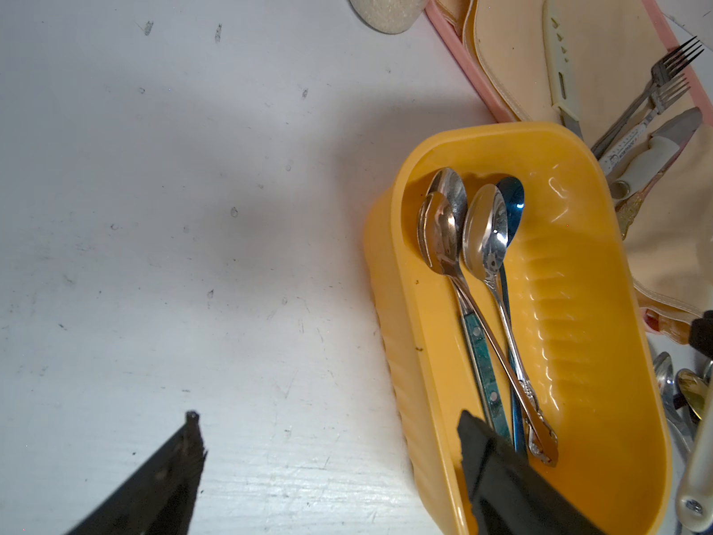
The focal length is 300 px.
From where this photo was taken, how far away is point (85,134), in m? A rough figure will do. 0.15 m
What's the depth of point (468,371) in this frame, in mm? 233 mm
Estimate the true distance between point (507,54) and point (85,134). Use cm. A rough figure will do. 32 cm
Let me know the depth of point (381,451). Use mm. 207 mm
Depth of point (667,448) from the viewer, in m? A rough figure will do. 0.21 m
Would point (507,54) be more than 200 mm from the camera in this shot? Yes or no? yes
